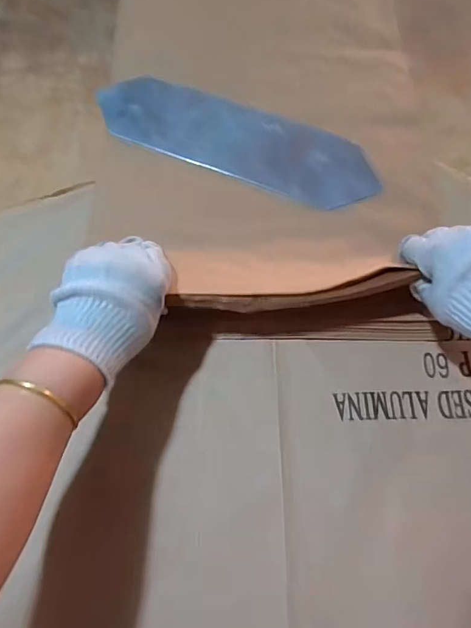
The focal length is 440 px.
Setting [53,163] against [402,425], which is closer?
[402,425]

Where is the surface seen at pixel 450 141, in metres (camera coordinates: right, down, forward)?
(0.267, -0.214, 0.549)

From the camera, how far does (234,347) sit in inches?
17.58

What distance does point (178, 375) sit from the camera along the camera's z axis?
436 mm

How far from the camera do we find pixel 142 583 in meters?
0.374

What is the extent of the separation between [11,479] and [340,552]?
28.0cm

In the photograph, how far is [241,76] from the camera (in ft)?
1.754

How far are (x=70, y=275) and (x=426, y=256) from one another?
290 millimetres

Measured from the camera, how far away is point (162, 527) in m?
0.390

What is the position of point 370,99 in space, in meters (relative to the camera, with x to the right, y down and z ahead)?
(0.153, -0.243, 0.499)

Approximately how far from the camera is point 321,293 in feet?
1.268

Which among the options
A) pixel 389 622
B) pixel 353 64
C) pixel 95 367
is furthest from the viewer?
pixel 353 64

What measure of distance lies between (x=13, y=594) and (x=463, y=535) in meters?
0.383

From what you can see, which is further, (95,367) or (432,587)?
(432,587)

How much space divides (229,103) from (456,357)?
37.8cm

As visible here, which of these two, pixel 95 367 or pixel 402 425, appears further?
pixel 402 425

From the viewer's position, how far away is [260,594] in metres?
0.372

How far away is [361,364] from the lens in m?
0.442

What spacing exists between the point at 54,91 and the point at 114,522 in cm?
53.8

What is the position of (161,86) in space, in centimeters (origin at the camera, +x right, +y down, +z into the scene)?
(-8.9, -27.5, 53.0)

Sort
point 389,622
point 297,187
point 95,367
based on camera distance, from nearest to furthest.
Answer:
point 95,367, point 389,622, point 297,187

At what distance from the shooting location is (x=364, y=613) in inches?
14.69

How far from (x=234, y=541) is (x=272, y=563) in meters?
0.036
